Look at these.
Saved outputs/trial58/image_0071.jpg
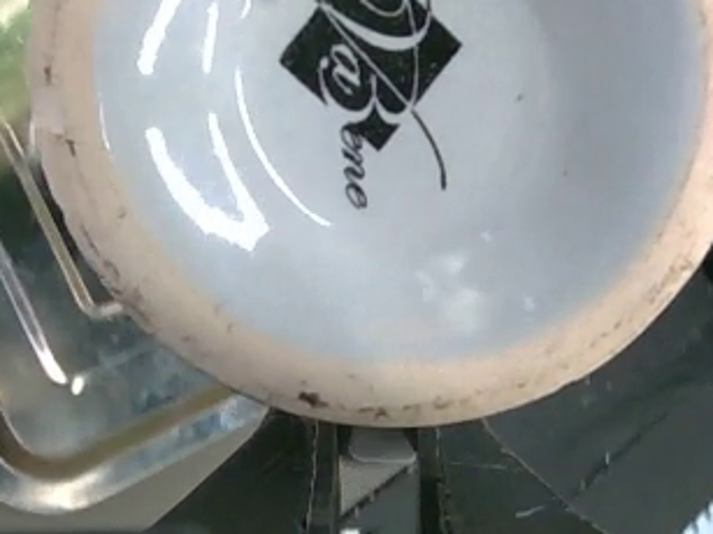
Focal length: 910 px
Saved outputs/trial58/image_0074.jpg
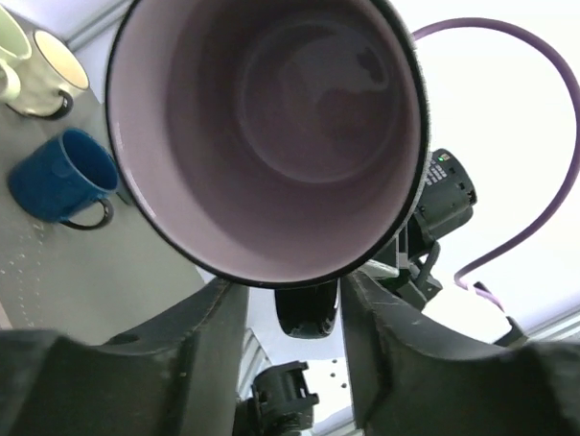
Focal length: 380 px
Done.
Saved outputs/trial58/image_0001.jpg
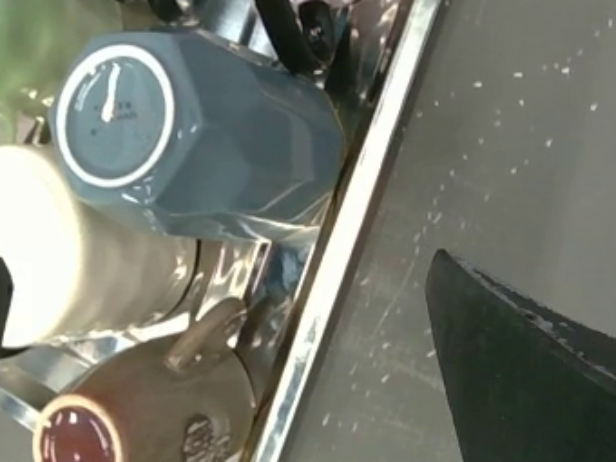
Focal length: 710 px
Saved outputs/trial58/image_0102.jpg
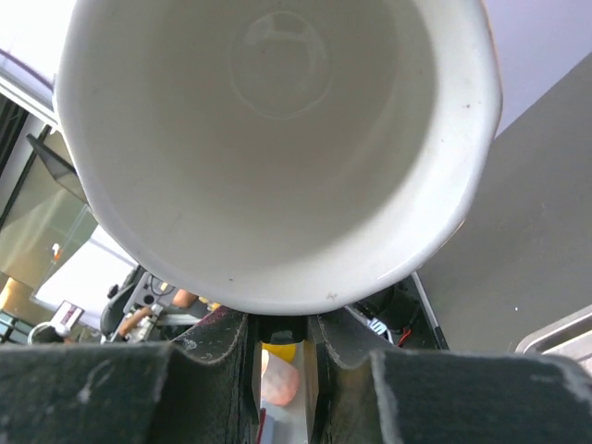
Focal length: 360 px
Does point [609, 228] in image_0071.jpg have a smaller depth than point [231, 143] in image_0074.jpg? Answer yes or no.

yes

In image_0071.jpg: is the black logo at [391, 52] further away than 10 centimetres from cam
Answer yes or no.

no

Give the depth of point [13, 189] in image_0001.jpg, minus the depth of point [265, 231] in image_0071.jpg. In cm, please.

18.8 centimetres

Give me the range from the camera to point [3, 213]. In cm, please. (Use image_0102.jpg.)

roughly 340.0 centimetres

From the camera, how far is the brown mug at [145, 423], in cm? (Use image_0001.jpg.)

roughly 26.8 centimetres

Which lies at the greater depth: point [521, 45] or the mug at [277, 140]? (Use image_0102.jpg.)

point [521, 45]

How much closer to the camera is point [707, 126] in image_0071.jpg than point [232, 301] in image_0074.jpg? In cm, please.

2.6 centimetres

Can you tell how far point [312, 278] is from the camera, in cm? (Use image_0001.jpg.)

roughly 31.7 centimetres

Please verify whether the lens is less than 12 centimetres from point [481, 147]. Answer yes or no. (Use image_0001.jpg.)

no

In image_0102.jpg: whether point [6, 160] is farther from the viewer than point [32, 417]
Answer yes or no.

yes

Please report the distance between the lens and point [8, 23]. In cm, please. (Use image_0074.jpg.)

roughly 43.7 centimetres

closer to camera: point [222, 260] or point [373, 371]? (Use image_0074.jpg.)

point [373, 371]

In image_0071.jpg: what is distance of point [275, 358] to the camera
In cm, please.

roughly 8.8 centimetres

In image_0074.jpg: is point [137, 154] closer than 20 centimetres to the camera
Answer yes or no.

yes

